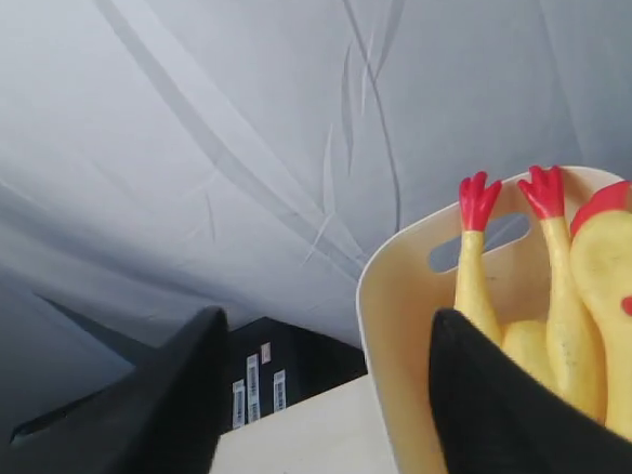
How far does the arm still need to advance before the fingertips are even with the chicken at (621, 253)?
Looks like 0.153 meters.

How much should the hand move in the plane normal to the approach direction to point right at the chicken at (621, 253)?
The sideways and vertical offset from the gripper's axis to the chicken at (621, 253) is 0.153 meters to the right and 0.052 meters down.

